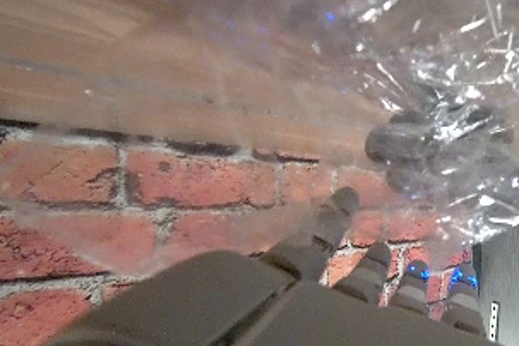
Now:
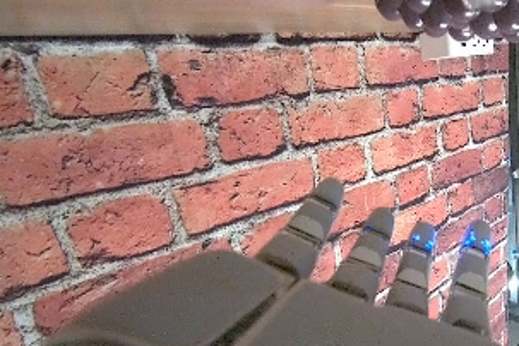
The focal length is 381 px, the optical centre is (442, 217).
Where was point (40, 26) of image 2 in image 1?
[16, 113]
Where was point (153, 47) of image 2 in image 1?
[127, 146]
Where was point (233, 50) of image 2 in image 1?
[207, 158]
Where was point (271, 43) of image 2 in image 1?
[247, 157]
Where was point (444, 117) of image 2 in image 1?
[408, 243]
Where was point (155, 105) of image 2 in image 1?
[111, 199]
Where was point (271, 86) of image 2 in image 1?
[236, 195]
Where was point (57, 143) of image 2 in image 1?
out of view
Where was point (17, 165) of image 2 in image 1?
out of view
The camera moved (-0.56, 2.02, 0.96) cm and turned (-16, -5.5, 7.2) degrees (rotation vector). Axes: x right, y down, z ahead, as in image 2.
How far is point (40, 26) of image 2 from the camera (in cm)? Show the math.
Same point in image 1: (16, 113)
Lens distortion: small, but non-square pixels can throw off triangulation
Depth by eye ≈ 31.6 cm
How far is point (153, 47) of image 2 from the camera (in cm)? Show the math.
Same point in image 1: (127, 146)
Lens distortion: small, but non-square pixels can throw off triangulation
Depth by eye ≈ 41.4 cm
